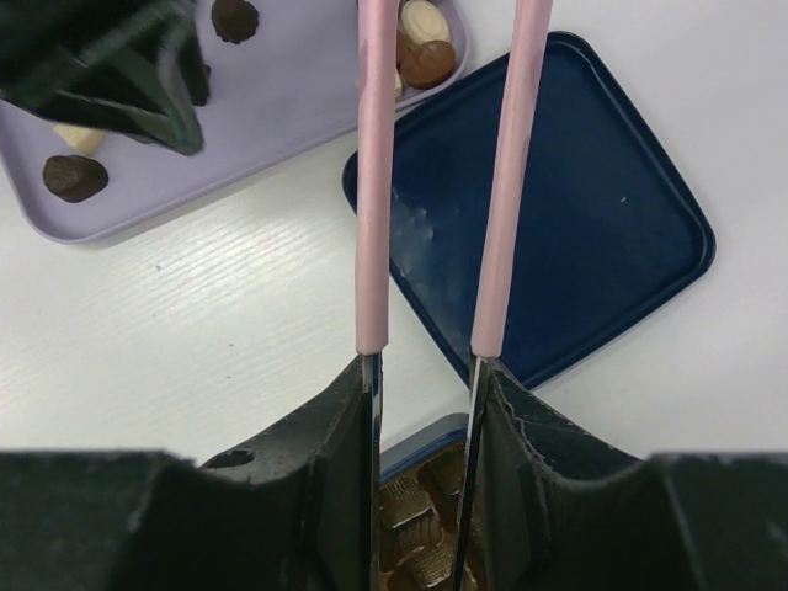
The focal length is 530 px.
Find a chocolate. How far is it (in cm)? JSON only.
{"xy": [75, 179], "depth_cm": 33.0}
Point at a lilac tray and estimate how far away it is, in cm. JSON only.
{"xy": [282, 105], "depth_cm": 34.7}
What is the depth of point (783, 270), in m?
0.346
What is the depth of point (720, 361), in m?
0.344
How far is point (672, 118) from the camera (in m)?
0.349
